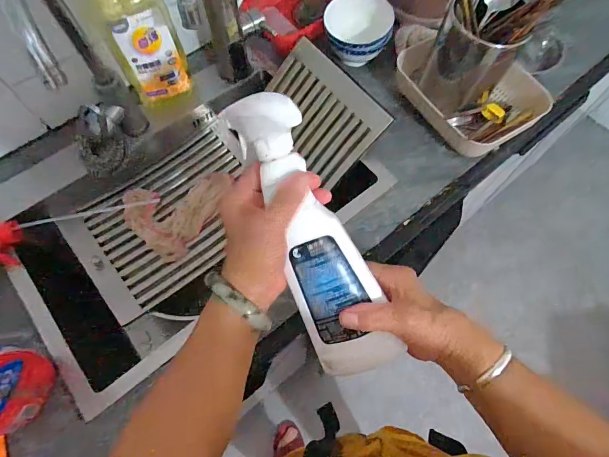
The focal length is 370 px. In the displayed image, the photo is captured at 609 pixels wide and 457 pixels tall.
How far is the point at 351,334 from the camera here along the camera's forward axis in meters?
0.337

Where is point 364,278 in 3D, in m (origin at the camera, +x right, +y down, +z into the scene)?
(0.055, 0.046, 0.336)

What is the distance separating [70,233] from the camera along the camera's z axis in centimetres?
65.1

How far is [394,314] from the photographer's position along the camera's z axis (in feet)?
1.050

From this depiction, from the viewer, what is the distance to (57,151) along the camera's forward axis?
0.696 m

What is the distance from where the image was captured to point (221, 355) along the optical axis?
310 mm

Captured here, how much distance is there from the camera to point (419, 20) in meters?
0.676

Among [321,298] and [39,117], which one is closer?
[321,298]

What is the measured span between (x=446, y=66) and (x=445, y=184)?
0.185 meters

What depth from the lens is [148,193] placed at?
2.287 feet

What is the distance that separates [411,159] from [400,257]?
17.9cm

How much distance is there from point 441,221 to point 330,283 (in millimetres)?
366

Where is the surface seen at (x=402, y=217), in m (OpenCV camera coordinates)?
(0.159, -0.017, 0.595)

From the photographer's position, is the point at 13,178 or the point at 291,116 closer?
the point at 291,116

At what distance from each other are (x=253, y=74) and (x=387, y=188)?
1.122 ft

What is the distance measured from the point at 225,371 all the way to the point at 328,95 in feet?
1.658

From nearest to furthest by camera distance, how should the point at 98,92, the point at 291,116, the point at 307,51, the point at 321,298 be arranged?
the point at 291,116 → the point at 321,298 → the point at 98,92 → the point at 307,51

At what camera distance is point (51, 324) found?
0.536m

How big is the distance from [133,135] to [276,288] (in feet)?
1.597

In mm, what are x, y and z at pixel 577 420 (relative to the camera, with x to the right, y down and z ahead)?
(234, 165, 310)

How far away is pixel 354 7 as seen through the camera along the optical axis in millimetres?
667

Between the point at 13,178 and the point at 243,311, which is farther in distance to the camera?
the point at 13,178

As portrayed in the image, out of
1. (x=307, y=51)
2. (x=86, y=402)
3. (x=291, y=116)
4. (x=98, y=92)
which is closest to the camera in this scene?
(x=291, y=116)
